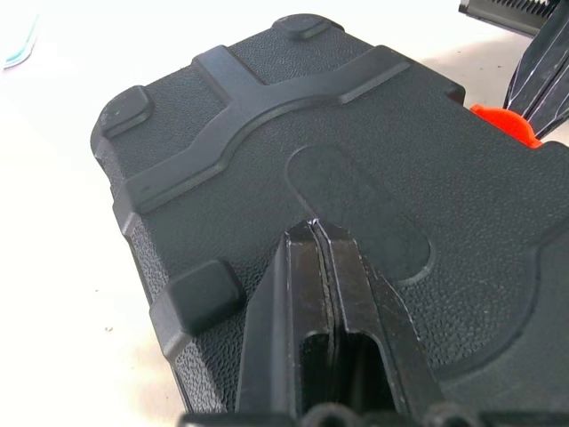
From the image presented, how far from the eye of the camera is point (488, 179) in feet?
0.365

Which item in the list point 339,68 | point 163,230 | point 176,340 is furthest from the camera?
point 339,68

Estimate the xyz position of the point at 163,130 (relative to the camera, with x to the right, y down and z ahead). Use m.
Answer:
(-0.054, -0.038, 0.156)

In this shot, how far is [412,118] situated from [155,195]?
0.101 meters

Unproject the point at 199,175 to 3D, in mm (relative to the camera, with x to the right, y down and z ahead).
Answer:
(-31, -15, 131)

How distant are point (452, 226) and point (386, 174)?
2.8cm

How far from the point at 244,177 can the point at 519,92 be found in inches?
4.19

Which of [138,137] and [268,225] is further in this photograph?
[138,137]

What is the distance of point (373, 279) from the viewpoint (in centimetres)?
7.1

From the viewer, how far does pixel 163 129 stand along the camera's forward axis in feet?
0.514

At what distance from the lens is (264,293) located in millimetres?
69

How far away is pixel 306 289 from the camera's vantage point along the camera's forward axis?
0.064 m

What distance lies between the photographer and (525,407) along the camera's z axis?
78mm

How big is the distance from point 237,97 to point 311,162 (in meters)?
0.051

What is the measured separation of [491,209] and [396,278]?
0.038m

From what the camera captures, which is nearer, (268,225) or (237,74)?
(268,225)

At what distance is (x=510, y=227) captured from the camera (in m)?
0.102

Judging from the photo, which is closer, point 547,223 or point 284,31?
point 547,223

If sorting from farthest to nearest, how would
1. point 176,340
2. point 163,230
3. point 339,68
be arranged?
point 339,68, point 163,230, point 176,340

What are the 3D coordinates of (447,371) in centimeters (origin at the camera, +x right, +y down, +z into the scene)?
(3.9, 3.7, 8.2)

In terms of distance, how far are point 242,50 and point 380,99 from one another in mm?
81

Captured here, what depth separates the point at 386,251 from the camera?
0.103m

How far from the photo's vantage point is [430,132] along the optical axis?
12.6 centimetres
